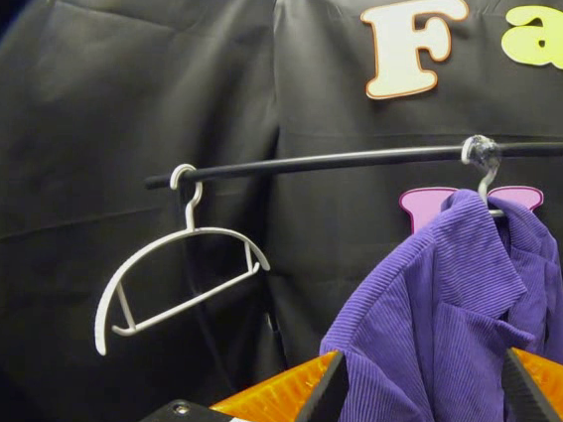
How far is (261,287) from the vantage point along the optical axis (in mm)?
730

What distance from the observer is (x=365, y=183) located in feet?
2.218

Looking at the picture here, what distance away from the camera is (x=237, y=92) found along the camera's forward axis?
0.692 metres

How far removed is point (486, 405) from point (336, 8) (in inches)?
39.49

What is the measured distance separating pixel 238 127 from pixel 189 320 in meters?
0.455

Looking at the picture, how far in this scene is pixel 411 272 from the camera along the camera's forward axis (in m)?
0.231

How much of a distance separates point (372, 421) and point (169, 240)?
0.960 feet

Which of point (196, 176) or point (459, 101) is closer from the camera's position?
point (196, 176)

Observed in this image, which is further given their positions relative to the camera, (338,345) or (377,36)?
(377,36)

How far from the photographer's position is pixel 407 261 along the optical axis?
23.1 centimetres

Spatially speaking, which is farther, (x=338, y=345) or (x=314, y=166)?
(x=314, y=166)

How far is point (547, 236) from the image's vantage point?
26.6 centimetres

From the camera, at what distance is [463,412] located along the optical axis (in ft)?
0.730

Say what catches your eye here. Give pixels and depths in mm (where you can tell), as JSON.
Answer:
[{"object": "purple shirt", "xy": [442, 344], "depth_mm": 233}, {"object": "empty white hanger", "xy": [168, 275]}, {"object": "black rail", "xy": [343, 159], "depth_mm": 321}]

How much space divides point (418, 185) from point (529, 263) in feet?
1.276

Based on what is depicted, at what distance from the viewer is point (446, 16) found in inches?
22.08

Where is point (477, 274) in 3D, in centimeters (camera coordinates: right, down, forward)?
(16.9, 6.7, 23.7)

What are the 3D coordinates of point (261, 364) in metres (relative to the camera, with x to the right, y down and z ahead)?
(-0.086, 0.413, 0.704)
